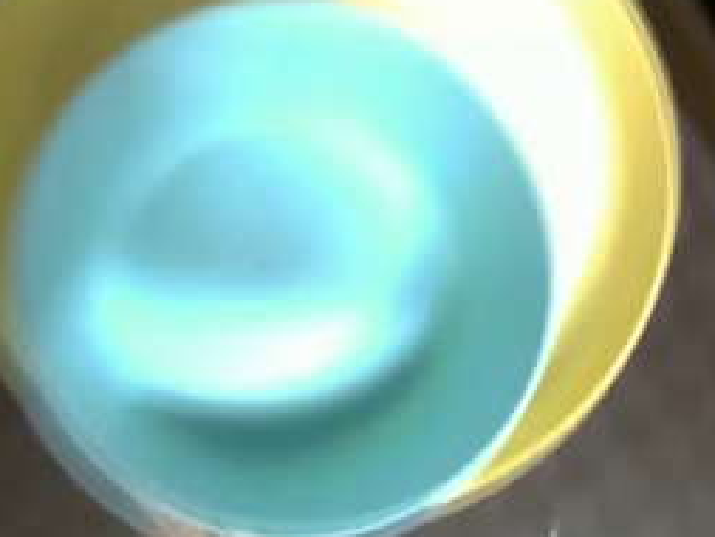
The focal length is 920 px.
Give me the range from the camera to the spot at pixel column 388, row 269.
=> about 0.249 m
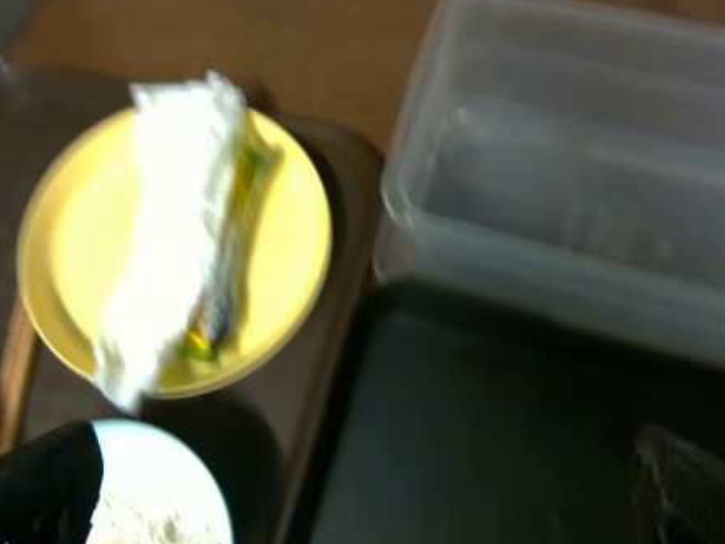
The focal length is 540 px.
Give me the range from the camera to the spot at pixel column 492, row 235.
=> about 0.226 m
